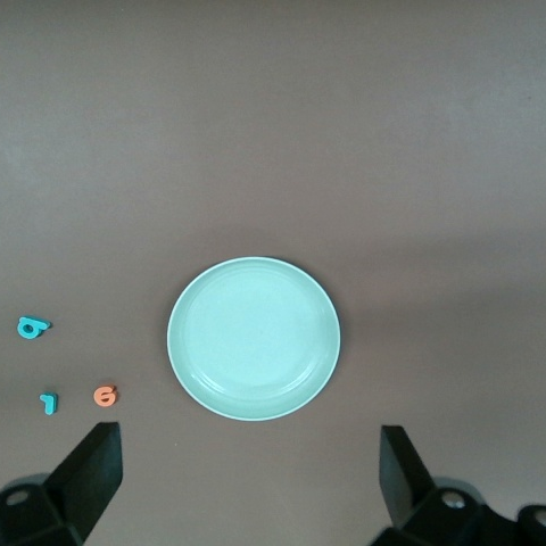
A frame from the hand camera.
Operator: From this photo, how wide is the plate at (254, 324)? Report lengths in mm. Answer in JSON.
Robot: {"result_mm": 198}
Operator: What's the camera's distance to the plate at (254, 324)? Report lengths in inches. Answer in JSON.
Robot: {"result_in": 20.6}
